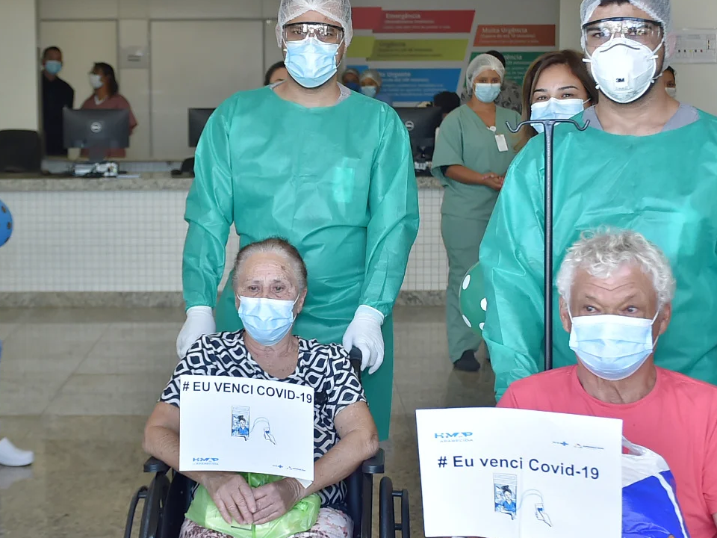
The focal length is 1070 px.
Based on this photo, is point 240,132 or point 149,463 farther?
point 240,132

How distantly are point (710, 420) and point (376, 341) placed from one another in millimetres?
869

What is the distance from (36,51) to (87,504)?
7.25 m

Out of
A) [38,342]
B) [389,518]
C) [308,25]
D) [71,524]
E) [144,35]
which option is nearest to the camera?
[389,518]

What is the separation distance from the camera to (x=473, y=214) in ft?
17.4

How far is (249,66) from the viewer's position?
34.1ft

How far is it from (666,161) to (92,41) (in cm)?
905

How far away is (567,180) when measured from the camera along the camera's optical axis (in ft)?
6.80

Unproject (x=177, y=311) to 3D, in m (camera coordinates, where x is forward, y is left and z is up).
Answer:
(6.91, 1.18, -0.27)

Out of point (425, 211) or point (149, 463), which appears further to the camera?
point (425, 211)

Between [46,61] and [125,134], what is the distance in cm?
242

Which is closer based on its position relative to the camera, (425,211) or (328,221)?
(328,221)

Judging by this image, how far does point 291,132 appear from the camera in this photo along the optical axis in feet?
8.28

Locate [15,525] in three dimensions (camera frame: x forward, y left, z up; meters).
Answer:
(3.28, 1.07, -0.80)

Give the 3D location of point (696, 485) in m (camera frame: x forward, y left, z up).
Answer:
(1.68, -0.52, -0.34)

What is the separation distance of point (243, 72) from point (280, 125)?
8.08 m

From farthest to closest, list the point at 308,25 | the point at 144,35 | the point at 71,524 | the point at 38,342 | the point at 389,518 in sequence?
the point at 144,35
the point at 38,342
the point at 71,524
the point at 308,25
the point at 389,518

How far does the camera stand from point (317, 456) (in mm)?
2200

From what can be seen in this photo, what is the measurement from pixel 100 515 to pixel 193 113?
435cm

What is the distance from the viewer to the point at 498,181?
5.13 metres

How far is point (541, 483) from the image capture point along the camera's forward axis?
1.47 meters

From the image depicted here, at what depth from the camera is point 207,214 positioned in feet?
8.27

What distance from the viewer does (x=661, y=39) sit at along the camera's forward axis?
6.75 ft
